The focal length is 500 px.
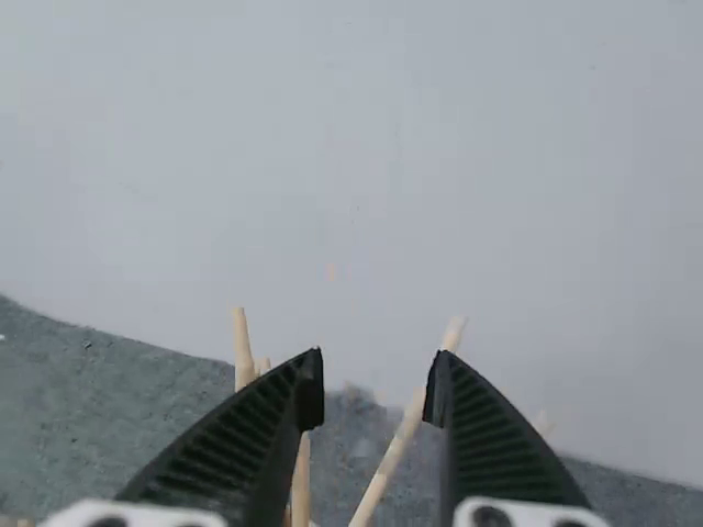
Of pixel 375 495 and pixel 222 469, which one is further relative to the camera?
pixel 375 495

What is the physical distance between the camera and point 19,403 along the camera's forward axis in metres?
0.51

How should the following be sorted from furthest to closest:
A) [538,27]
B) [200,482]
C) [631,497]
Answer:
[631,497]
[538,27]
[200,482]

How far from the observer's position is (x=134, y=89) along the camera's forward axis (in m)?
0.37

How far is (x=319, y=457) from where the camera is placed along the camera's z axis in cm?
46.0

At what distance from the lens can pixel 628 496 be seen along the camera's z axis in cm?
39.5

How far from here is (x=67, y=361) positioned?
0.54m

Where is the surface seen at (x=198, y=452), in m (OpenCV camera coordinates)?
(-0.026, 0.034, 0.087)

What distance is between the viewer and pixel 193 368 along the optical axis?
1.730 ft

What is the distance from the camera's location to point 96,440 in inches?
18.63

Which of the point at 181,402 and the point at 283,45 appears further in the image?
the point at 181,402

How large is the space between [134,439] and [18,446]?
10.9 centimetres

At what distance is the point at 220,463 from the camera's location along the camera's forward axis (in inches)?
3.36

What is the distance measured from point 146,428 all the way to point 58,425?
87mm

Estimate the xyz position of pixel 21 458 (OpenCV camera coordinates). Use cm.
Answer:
(-30.0, 18.4, 45.9)

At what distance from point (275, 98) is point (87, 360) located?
370 millimetres

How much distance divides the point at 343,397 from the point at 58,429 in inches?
10.88
